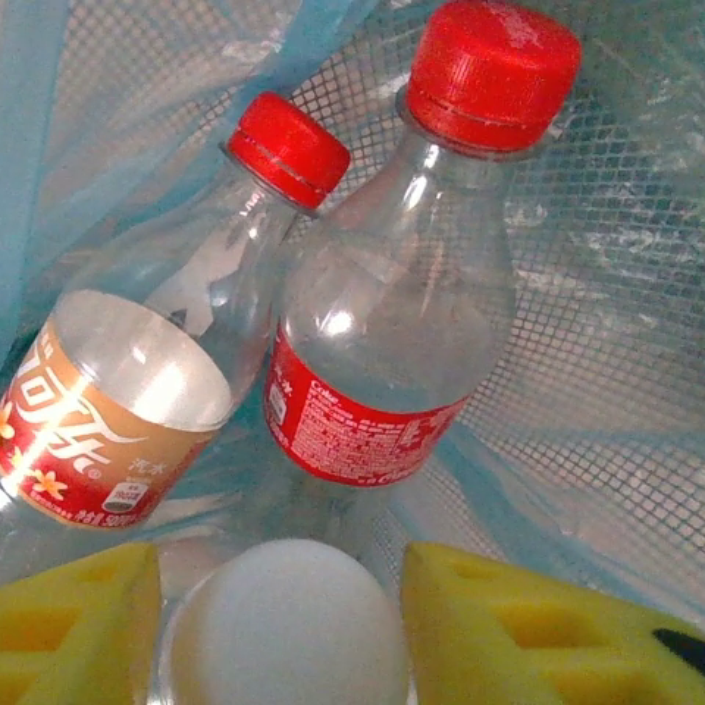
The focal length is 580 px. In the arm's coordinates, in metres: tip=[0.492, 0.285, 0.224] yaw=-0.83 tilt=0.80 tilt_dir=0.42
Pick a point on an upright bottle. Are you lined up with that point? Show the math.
Upright bottle: at (395, 279)
Where the gripper would land if it went straight down: (280, 571)
Offset right in the image ≈ 0.037 m
Offset up in the image ≈ 0.065 m
Image right, in the arm's axes = (cos(yaw), sin(yaw)) = (cos(-0.83), sin(-0.83)) = (0.675, -0.738)
Image up, in the arm's axes = (-sin(yaw), cos(yaw)) = (0.738, 0.675)
Move = offset right × image right + offset up × image up = 0.037 × (0.675, -0.738) + 0.065 × (0.738, 0.675) = (0.073, 0.017) m
Goal = tip + move = (0.492, 0.285) + (0.073, 0.017) = (0.565, 0.302) m
Distance to move = √(0.073² + 0.017²) = 0.075 m
Lined up (within 0.02 m)? 0.075 ≥ 0.02, so no
